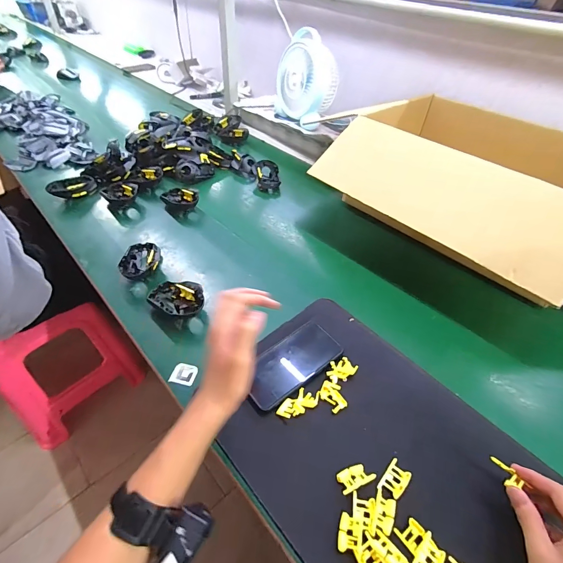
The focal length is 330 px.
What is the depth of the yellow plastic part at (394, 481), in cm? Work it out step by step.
Edge pixels: (395, 457), (377, 489)
Actual size ≈ 4.6 cm
Size in pixels = √((395 - 377)² + (489 - 457)²) = 37 px
Distance = focal length × actual size / size in pixels = 330 × 4.6 / 37 = 41.0 cm
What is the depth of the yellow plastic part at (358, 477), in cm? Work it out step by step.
Edge pixels: (342, 493), (376, 475)
Actual size ≈ 4.7 cm
Size in pixels = √((376 - 342)² + (493 - 475)²) = 38 px
Distance = focal length × actual size / size in pixels = 330 × 4.7 / 38 = 40.8 cm
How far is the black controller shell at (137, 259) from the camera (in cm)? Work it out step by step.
Edge pixels: (119, 261), (161, 261)
Actual size ≈ 8.6 cm
Size in pixels = 161 - 119 = 42 px
Distance = focal length × actual size / size in pixels = 330 × 8.6 / 42 = 67.6 cm
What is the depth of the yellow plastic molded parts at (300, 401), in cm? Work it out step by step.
Edge pixels: (282, 418), (317, 391)
Actual size ≈ 6.3 cm
Size in pixels = √((317 - 282)² + (418 - 391)²) = 44 px
Distance = focal length × actual size / size in pixels = 330 × 6.3 / 44 = 47.2 cm
